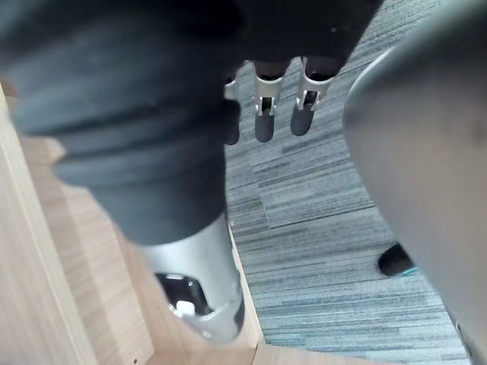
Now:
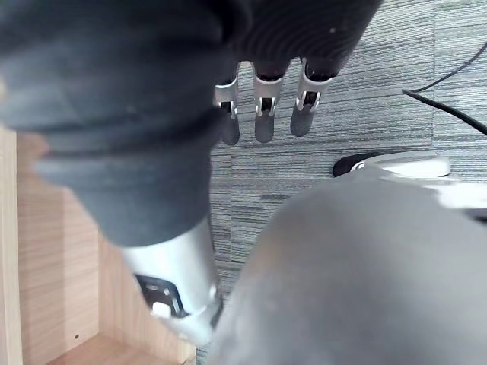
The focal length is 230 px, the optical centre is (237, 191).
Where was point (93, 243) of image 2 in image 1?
[119, 261]
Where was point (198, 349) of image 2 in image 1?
[265, 329]
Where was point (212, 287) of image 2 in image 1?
on the gripper
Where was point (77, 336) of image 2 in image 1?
[135, 361]
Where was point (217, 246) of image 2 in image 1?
[251, 219]
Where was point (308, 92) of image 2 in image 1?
on the gripper
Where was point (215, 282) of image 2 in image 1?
on the gripper
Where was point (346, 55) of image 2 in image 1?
on the gripper
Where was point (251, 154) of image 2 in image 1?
hidden
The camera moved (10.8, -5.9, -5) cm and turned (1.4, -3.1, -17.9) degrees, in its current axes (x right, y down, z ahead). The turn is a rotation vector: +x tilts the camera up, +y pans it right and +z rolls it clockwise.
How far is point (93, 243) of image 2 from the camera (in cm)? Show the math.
Match in image 1: (119, 261)
Lens distortion: small
Without the rotation = (119, 261) rotated by (-1.4, 3.1, 17.9) degrees = (117, 228)
Parallax in x = 117 − 93 = 24 px
Pixels from centre = 117 − 237 = -120 px
Depth = (focal length × move right − pixels from centre × move ahead) ÷ parallax = (230 × 10.8 − (-120) × (-5)) ÷ 24 = (2484 − 600) ÷ 24 = 1884 ÷ 24 = 78.5 cm
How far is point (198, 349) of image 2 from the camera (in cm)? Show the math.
Match in image 1: (265, 329)
Lens distortion: small
Without the rotation = (265, 329) rotated by (-1.4, 3.1, 17.9) degrees = (232, 341)
Parallax in x = 232 − 198 = 34 px
Pixels from centre = 232 − 237 = -5 px
Depth = (focal length × move right − pixels from centre × move ahead) ÷ parallax = (230 × 10.8 − (-5) × (-5)) ÷ 34 = (2484 − 25) ÷ 34 = 2459 ÷ 34 = 72.3 cm
